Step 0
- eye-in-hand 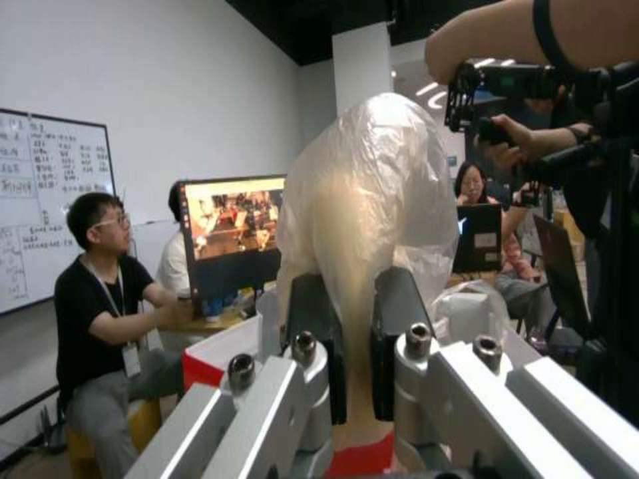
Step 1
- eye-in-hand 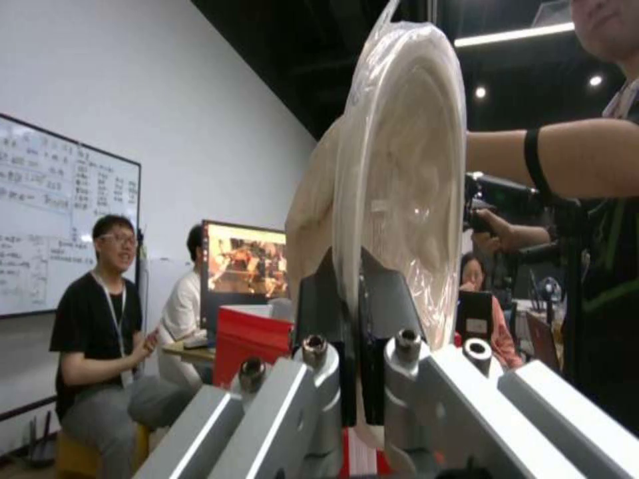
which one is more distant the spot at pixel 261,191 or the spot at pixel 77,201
the spot at pixel 261,191

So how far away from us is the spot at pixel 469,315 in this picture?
about 1.59 metres

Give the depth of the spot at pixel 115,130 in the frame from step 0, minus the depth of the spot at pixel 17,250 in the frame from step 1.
0.73 metres

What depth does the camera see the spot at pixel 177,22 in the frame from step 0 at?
about 3.36 metres

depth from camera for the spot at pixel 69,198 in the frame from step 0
about 2.22 metres

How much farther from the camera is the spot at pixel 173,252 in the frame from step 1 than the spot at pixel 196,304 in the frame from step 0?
1.79 metres

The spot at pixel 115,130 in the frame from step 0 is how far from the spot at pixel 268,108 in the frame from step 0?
about 2.72 metres

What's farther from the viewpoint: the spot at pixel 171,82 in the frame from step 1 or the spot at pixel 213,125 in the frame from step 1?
the spot at pixel 213,125 in the frame from step 1

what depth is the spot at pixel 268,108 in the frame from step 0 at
about 5.09 metres

